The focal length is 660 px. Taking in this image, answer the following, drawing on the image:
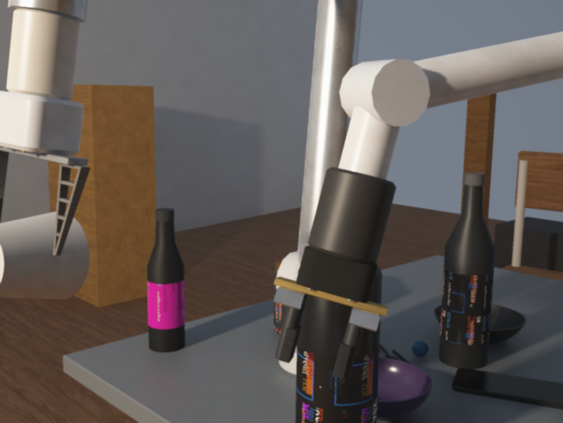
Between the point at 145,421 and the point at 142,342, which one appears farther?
the point at 142,342

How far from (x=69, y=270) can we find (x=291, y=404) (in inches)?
16.30

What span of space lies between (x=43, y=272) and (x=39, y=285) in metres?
0.014

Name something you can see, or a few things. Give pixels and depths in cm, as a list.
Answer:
- bottle (467,283): 100.8 cm
- ball (419,348): 106.4 cm

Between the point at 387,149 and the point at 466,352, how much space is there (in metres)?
0.594

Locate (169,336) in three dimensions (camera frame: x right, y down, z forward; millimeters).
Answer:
(-181, 203, 1078)

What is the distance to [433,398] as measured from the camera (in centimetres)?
92.8

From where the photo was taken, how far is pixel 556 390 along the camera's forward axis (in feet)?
3.088

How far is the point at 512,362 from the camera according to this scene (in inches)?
41.80

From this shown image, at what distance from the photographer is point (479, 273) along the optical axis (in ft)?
3.295

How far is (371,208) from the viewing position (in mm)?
525

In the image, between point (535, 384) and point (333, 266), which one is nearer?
point (333, 266)

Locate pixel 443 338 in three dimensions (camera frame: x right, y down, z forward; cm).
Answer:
(25.6, 20.0, 104.9)

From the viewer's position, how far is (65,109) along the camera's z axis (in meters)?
0.587

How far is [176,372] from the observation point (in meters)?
1.004

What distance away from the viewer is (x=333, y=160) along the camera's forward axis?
971mm

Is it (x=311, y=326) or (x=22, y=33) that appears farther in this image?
(x=311, y=326)

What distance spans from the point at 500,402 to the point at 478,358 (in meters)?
0.115
